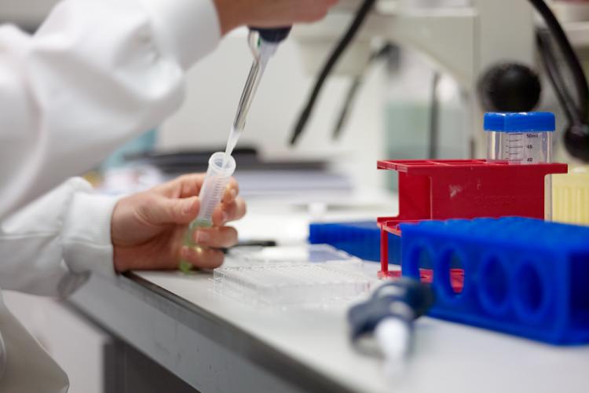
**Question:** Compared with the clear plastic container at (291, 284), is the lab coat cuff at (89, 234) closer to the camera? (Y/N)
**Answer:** N

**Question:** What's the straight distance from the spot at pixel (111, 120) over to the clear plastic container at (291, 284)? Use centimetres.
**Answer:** I'd say 18.7 centimetres.

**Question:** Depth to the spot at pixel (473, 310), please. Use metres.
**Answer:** Estimated at 0.988 metres.

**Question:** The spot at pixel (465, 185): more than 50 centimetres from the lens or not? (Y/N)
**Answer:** Y

